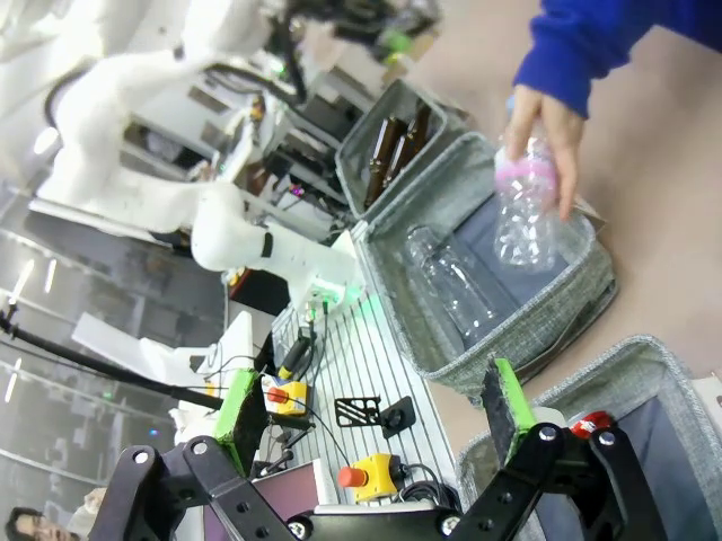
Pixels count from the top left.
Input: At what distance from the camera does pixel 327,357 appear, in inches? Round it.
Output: 39 in
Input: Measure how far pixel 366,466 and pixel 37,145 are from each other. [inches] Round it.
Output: 192 in
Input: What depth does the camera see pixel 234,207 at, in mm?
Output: 862 mm
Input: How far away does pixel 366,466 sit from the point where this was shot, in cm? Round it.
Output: 67 cm
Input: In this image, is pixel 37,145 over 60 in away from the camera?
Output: yes
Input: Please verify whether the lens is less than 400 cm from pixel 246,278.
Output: yes
